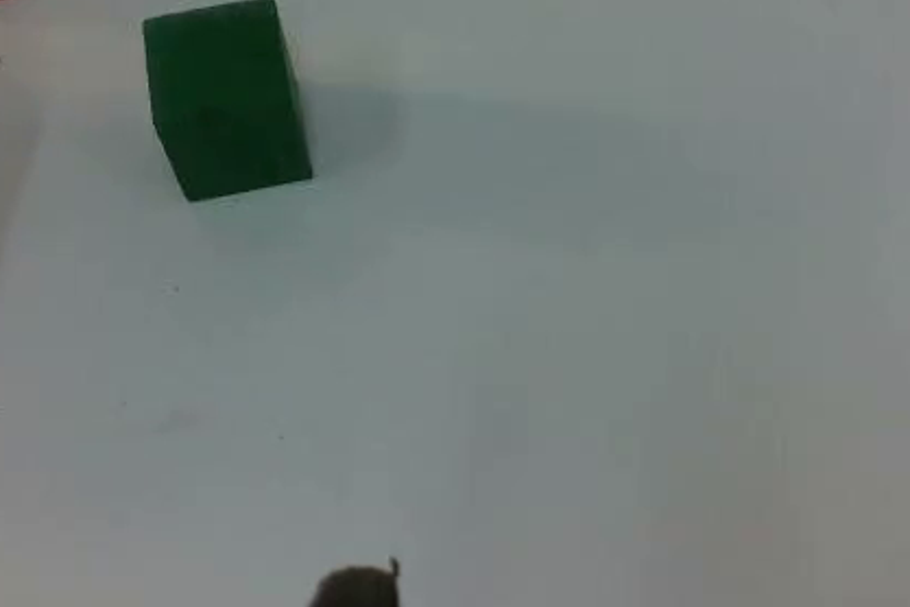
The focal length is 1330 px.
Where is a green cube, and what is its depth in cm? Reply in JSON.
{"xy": [223, 99], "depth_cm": 45.7}
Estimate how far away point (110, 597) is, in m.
0.423
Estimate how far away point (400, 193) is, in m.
0.495
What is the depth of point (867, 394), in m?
0.444
